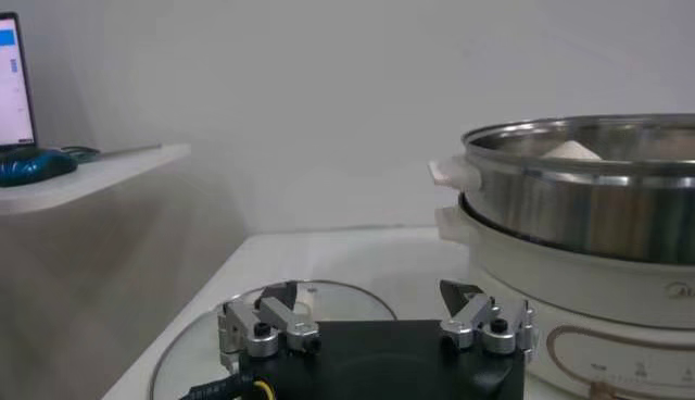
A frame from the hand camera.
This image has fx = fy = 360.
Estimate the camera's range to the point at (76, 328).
88.6 centimeters
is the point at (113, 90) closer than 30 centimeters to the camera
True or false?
false
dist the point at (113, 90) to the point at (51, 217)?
33.9 centimeters
